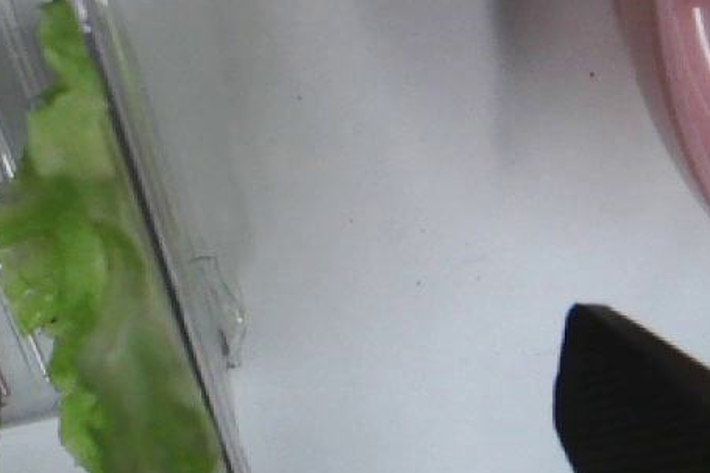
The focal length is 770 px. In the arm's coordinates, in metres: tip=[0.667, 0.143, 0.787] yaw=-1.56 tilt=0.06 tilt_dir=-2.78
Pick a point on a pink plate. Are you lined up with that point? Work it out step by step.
Pink plate: pixel (699, 14)
Spot straight below the gripper: (265, 196)
Offset right in the picture ≈ 0.083 m
Offset up in the picture ≈ 0.044 m
Picture right, in the arm's axes = (cos(yaw), sin(yaw)) = (cos(-1.56), sin(-1.56)) = (0.011, -1.000)
Picture up, in the arm's axes = (-sin(yaw), cos(yaw)) = (1.000, 0.011)
Move = offset right × picture right + offset up × picture up = 0.083 × (0.011, -1.000) + 0.044 × (1.000, 0.011) = (0.045, -0.083) m
Target = tip + move = (0.667, 0.143) + (0.045, -0.083) = (0.712, 0.060) m
Length of the move = √(0.045² + (-0.083)²) = 0.094 m
Lined up (within 0.02 m)? 0.094 ≥ 0.02, so no
